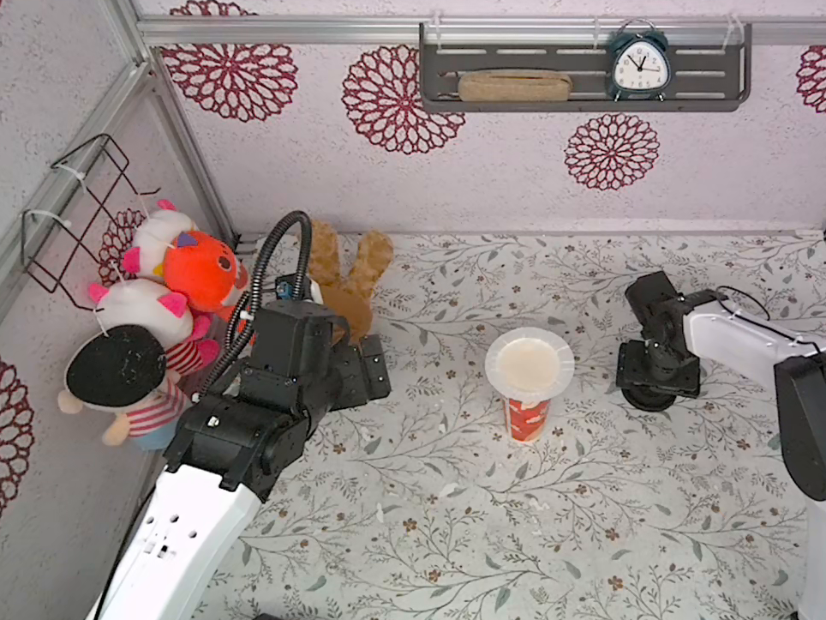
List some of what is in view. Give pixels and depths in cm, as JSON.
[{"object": "red white paper cup", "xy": [527, 422], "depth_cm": 89.9}, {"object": "orange red plush toy", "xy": [194, 261], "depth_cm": 88.8}, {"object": "teal alarm clock", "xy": [639, 65], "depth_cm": 91.4}, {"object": "pink white pig plush", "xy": [182, 333], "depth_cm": 88.9}]
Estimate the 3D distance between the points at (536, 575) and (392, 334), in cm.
45.8
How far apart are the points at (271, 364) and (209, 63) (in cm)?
69.0
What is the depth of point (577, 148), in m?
1.147
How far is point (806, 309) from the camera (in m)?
1.129
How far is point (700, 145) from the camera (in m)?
1.139
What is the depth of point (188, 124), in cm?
107.3
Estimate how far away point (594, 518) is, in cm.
88.9
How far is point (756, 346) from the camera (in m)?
0.634
